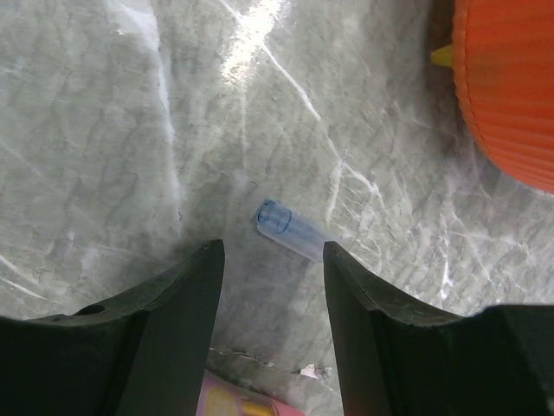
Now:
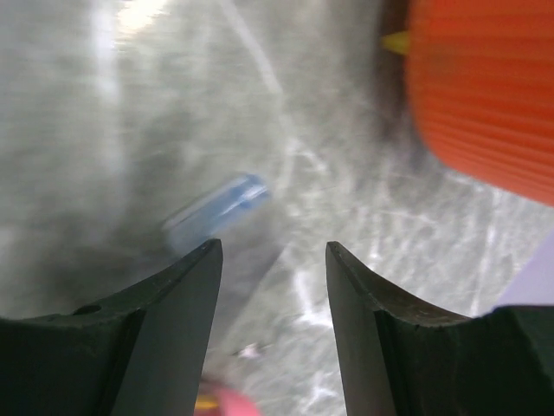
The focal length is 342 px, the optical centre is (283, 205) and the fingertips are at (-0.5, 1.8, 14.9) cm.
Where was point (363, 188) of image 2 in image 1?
[424, 208]
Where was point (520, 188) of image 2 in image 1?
out of view
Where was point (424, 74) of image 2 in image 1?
[469, 86]
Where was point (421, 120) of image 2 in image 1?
[474, 134]
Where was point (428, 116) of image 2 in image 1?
[479, 130]
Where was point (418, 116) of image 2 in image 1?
[471, 131]
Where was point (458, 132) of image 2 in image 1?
[514, 145]
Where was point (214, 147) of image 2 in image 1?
[259, 174]
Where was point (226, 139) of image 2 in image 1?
[270, 166]
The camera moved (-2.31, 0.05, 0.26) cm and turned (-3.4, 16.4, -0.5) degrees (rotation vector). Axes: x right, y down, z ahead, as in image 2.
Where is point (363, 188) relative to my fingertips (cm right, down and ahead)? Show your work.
Match in image 1: (424, 208)
Lens distortion: small
With the camera's turn undone = (424, 208) rotated by (3.4, -16.4, 0.5) degrees = (319, 189)
Shift in x = 319 − 363 = -44 px
Pixels from centre = 319 − 283 = 36 px
Depth = (focal length × move right − pixels from centre × move ahead) ÷ shift = (342 × (-2.31) − 36 × 0.26) ÷ (-44) = (-790.02 − 9.36) ÷ (-44) = -799.38 ÷ (-44) = 18.2 cm
Right of the camera = (x − centre x) × depth ÷ focal length = (363 − 283) × 18.2 ÷ 342 = 4.3 cm
Down from the camera = (y − centre y) × depth ÷ focal length = (188 − 205) × 18.2 ÷ 342 = -0.9 cm
Offset = (right, down, depth) − fingertips = (4.3, -0.9, 18.2) − (-0.5, 1.8, 14.9) = (4.8, -2.7, 3.3) cm
Would the fingertips close on that exact spot? no
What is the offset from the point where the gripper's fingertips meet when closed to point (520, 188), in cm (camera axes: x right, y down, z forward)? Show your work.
Match in image 1: out of view, so can't triangulate
Depth ≈ 13.4 cm
Right of the camera = (x − centre x) × depth ÷ focal length = (520 − 283) × 13.4 ÷ 342 = 9.3 cm
Down from the camera = (y − centre y) × depth ÷ focal length = (188 − 205) × 13.4 ÷ 342 = -0.7 cm
Offset = (right, down, depth) − fingertips = (9.3, -0.7, 13.4) − (-0.5, 1.8, 14.9) = (9.8, -2.5, -1.5) cm
Would the fingertips close on that exact spot? no
